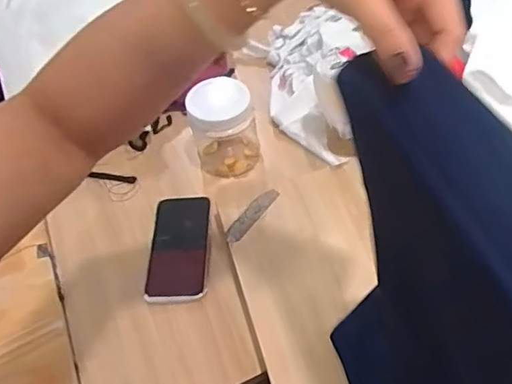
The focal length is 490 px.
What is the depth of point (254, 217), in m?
0.661
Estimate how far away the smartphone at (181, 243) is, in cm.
67.3
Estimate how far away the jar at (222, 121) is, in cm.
73.5
